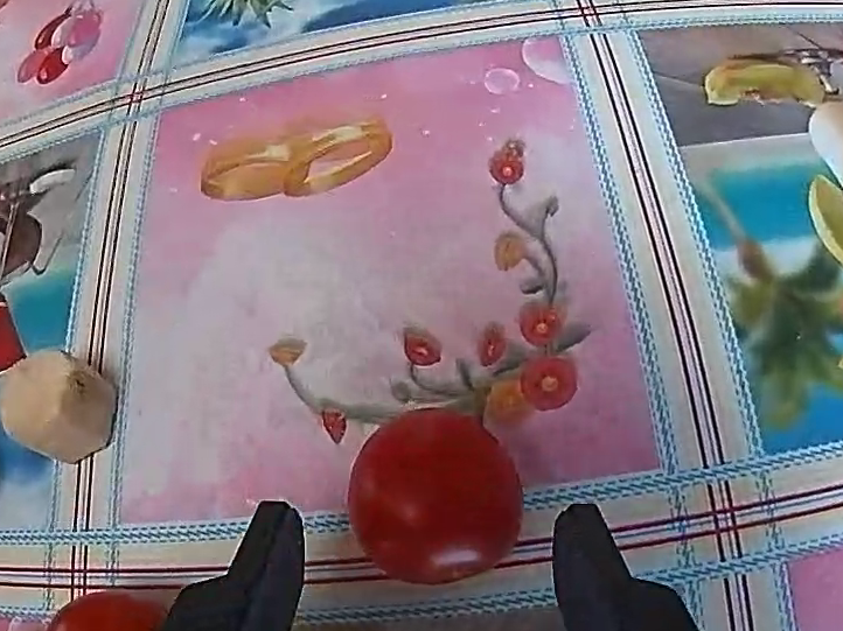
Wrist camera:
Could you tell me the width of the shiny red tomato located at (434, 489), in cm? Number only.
3.1

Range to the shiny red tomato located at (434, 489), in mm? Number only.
122

